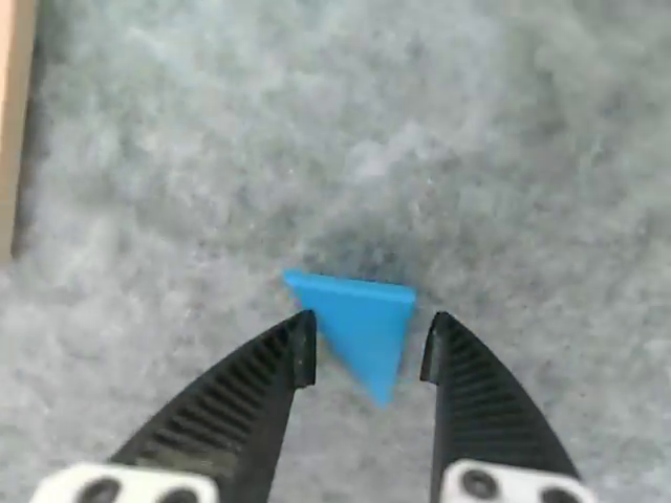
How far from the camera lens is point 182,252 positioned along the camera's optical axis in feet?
0.400

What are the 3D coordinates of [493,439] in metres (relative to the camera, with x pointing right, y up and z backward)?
(0.026, -0.034, -0.085)

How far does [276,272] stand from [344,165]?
1.32 inches

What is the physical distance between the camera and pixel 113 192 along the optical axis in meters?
0.116

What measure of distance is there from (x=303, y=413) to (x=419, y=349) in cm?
3.9

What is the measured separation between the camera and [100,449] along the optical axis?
13.6cm

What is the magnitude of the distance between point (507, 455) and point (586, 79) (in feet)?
0.304

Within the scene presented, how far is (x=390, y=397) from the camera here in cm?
14.0

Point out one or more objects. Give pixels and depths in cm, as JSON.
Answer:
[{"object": "square wooden tray", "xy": [16, 126], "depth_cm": 10.5}, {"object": "light blue triangle", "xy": [356, 308], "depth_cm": 12.1}]

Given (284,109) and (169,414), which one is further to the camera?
(284,109)

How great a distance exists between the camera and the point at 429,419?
0.144 meters

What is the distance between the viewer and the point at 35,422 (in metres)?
0.132

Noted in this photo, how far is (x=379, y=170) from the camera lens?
0.395 ft

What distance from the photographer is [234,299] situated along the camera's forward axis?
0.415 ft

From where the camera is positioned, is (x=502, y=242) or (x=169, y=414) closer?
(x=169, y=414)

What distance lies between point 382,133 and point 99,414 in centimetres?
11.0

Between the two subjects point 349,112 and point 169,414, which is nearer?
point 169,414

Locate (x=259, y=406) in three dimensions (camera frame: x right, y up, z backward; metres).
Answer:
(-0.017, -0.030, -0.093)
